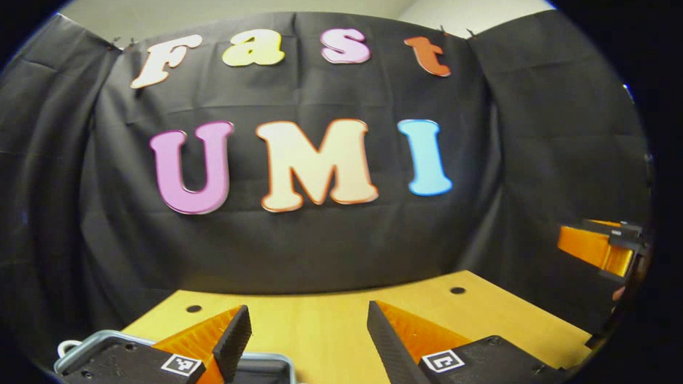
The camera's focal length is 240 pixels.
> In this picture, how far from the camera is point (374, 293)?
roughly 66.7 cm
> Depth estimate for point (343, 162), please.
roughly 69.3 cm
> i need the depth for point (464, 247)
roughly 79.7 cm
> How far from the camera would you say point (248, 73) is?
roughly 63.6 cm
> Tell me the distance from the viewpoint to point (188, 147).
roughly 59.4 cm
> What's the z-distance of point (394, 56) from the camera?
roughly 73.4 cm
